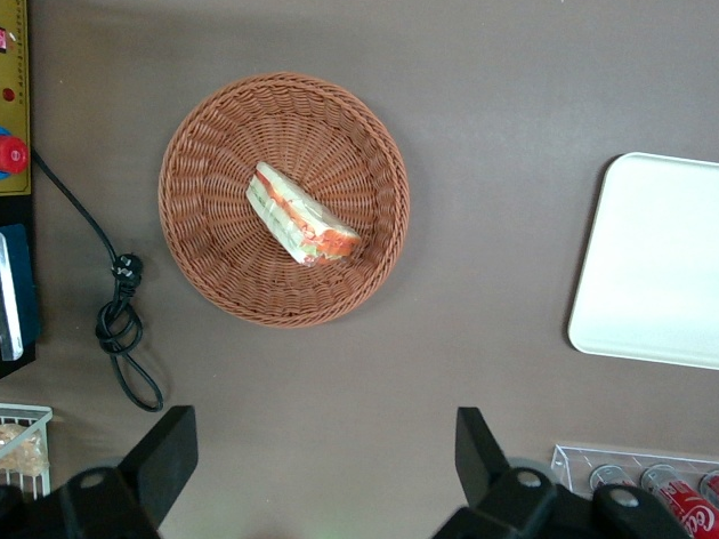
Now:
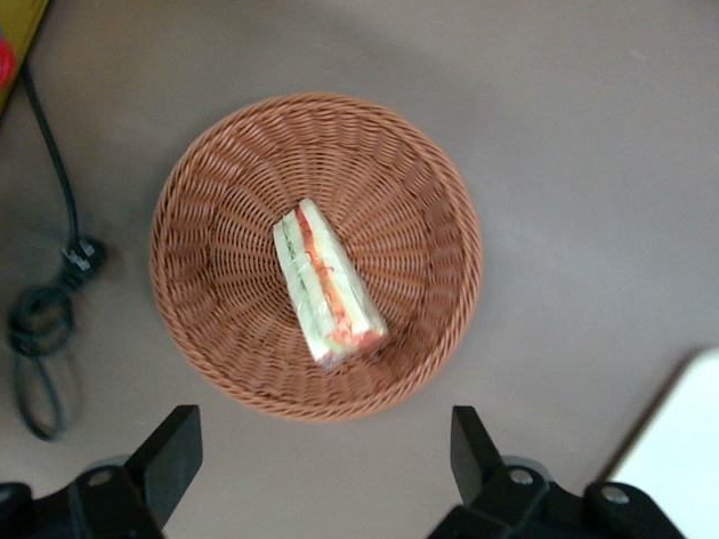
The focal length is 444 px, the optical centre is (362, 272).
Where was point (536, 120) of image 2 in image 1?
[408, 32]
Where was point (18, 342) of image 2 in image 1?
[109, 345]
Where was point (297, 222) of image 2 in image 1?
[259, 181]
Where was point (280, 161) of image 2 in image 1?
[232, 143]
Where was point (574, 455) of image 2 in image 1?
[544, 279]
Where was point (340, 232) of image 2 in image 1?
[295, 177]
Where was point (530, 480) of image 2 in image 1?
on the gripper
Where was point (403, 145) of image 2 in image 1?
[309, 94]
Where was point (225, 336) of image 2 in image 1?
[246, 286]
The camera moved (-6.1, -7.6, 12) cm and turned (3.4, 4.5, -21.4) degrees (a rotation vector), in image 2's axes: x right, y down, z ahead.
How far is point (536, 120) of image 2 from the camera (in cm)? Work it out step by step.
Match in image 1: (408, 32)
Lens distortion: small
Without the rotation = (408, 32) rotated by (-3.4, -4.5, 21.4) degrees = (449, 92)
Disparity in x = 449 - 536 = -87 px
Pixels from centre = 449 - 362 = 87 px
Depth = (focal length * move right - pixels from centre * move ahead) / disparity = (444 * (-6.1) - 87 * 12) / (-87) = (-2708.4 - 1044) / (-87) = -3752.4 / (-87) = 43.1 cm
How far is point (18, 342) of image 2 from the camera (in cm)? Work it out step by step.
Match in image 1: (109, 345)
Lens distortion: small
Without the rotation = (109, 345) rotated by (-3.4, -4.5, 21.4) degrees = (45, 266)
Disparity in y = 266 - 342 = -76 px
Pixels from centre = 266 - 272 = -6 px
Depth = (focal length * move down - pixels from centre * move ahead) / disparity = (444 * (-7.6) - (-6) * 12) / (-76) = (-3374.4 - (-72)) / (-76) = -3302.4 / (-76) = 43.5 cm
